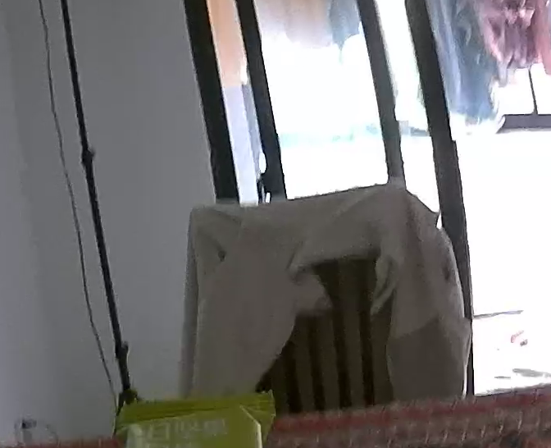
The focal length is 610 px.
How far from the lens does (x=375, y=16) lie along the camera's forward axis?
201.2 centimetres

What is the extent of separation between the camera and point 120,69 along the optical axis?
73.93 inches

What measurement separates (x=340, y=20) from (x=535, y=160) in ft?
5.633

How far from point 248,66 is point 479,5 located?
1241 mm

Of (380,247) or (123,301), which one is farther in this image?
(123,301)

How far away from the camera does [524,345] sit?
3.195 metres

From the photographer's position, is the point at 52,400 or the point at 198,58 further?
the point at 198,58

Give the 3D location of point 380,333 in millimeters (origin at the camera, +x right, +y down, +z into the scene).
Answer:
(197, 197, 1111)

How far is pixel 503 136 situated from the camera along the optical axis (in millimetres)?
3417

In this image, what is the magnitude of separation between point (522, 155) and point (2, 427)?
10.318 feet

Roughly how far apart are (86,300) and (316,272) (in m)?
0.932

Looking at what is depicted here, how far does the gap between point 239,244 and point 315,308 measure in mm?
183

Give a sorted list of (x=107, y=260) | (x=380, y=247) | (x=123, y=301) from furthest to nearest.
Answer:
1. (x=123, y=301)
2. (x=107, y=260)
3. (x=380, y=247)

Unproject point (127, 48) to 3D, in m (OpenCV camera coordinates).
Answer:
(-0.453, -0.584, 1.885)

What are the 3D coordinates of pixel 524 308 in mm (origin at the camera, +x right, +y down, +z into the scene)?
(1515, 437, 3468)

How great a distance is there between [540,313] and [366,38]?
2181mm

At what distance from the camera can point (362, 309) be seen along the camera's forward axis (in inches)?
44.15

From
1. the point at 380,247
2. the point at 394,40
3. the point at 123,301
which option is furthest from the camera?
the point at 394,40

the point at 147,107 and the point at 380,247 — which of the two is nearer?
the point at 380,247

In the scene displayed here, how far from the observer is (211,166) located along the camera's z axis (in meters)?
1.941

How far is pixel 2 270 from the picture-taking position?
5.155 ft

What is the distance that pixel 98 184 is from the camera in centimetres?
184.5

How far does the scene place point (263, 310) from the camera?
44.37 inches
